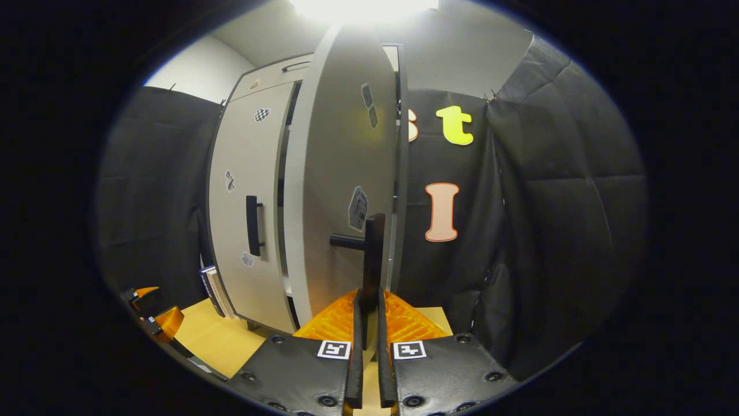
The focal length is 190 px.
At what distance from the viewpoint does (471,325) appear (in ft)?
0.925

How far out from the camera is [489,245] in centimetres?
28.7

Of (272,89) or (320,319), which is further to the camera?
(272,89)

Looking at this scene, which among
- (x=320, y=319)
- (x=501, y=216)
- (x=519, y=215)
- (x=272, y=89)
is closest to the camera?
(x=320, y=319)

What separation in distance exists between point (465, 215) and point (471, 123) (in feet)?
0.693

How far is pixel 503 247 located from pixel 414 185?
0.686 ft

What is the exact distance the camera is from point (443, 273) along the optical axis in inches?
12.65

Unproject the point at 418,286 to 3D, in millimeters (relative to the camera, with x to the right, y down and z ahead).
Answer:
(93, 162, 324)

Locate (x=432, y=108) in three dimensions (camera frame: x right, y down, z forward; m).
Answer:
(0.124, -0.236, 0.302)

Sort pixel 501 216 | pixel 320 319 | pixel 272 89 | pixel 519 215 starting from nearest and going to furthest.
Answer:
pixel 320 319, pixel 272 89, pixel 519 215, pixel 501 216

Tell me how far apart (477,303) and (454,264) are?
112 mm

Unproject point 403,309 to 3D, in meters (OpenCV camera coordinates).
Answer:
(0.020, 0.067, 0.098)

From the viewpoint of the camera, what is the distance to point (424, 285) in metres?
0.324

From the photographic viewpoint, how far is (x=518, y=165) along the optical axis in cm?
20.7

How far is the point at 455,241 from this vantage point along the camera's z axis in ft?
1.032

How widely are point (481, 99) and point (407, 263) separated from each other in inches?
17.13

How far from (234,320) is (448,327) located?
364 mm

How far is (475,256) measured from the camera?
0.301 metres

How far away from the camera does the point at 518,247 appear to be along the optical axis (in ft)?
0.734

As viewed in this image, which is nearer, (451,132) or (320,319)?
(320,319)

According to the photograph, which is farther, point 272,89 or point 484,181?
point 484,181

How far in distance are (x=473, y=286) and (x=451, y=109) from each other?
40.4 cm

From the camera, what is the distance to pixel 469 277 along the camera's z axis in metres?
0.305
